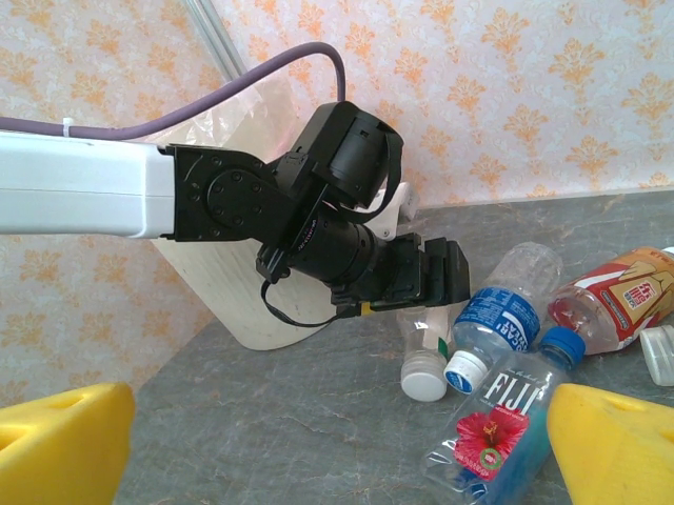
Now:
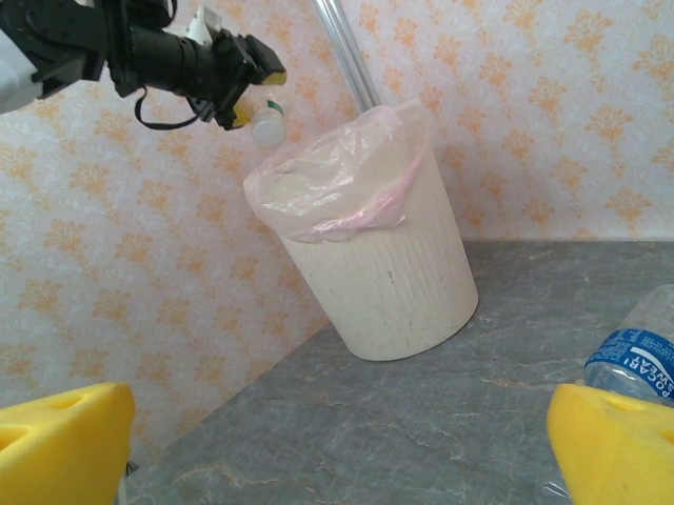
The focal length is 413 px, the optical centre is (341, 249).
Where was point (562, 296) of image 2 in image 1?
hidden
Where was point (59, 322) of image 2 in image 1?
out of view
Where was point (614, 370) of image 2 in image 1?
[482, 333]
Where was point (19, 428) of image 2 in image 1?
on the gripper
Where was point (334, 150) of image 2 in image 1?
[191, 132]
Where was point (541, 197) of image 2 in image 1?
[414, 166]
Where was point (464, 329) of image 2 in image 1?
hidden
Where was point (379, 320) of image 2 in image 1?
[264, 309]
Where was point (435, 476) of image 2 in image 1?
[331, 461]
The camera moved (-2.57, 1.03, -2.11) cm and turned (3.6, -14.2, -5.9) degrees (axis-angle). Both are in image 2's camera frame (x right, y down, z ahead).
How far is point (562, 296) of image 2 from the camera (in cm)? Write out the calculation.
Same point in image 1: hidden, so can't triangulate
Depth: about 52.5 cm
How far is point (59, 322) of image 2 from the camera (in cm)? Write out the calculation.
Same point in image 1: out of view, so can't triangulate
Depth: about 60.9 cm
